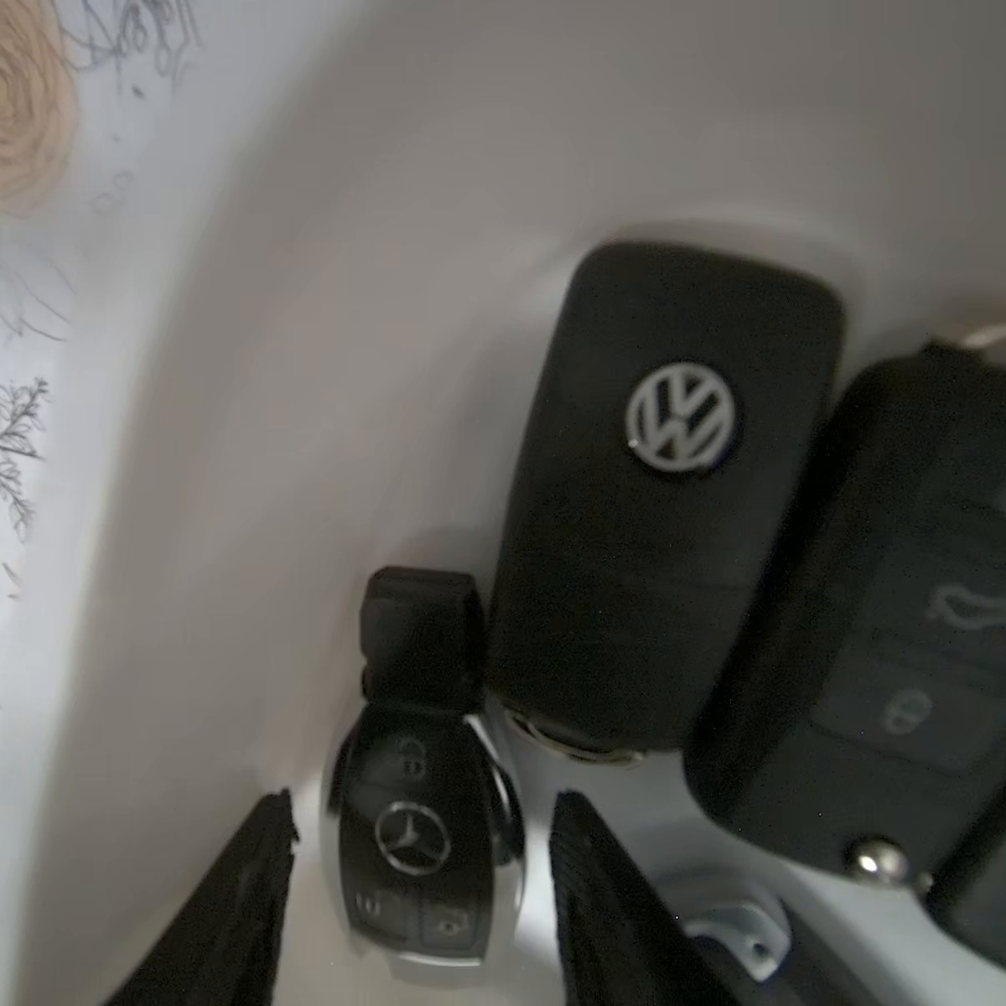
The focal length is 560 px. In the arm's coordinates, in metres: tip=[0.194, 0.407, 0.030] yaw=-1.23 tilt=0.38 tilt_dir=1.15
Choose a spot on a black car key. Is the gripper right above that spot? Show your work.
Black car key: pixel (693, 354)
Where the gripper would land: (423, 825)
Offset right in the picture ≈ 0.035 m
Offset up in the picture ≈ 0.071 m
Picture right, in the arm's axes = (cos(yaw), sin(yaw)) = (cos(-1.23), sin(-1.23)) = (0.334, -0.942)
Picture up, in the arm's axes = (-sin(yaw), cos(yaw)) = (0.942, 0.334)
Move = offset right × picture right + offset up × picture up = 0.035 × (0.334, -0.942) + 0.071 × (0.942, 0.334) = (0.079, -0.009) m
Goal = tip + move = (0.194, 0.407) + (0.079, -0.009) = (0.273, 0.398) m
Length of the move = √(0.079² + (-0.009)²) = 0.080 m
Lined up (within 0.02 m)? 0.080 ≥ 0.02, so no
